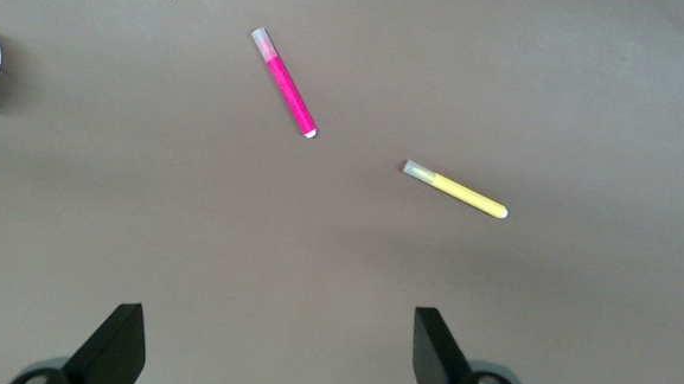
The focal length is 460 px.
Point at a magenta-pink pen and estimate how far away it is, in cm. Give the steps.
Position in the image: (279, 71)
Edges: (257, 29), (312, 136)
Apparent span = sqrt((312 - 257)^2 + (136 - 29)^2) = 120 px
Physical span ≈ 13.3 cm
Distance from the camera = focal length * physical span / apparent span = 460 * 13.3 / 120 = 51.0 cm
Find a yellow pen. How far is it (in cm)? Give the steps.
Position in the image: (415, 170)
Edges: (404, 165), (507, 215)
Apparent span = sqrt((507 - 404)^2 + (215 - 165)^2) = 114 px
Physical span ≈ 13.4 cm
Distance from the camera = focal length * physical span / apparent span = 460 * 13.4 / 114 = 54.1 cm
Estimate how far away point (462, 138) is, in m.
0.526
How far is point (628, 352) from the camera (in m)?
0.572
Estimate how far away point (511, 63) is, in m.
0.508
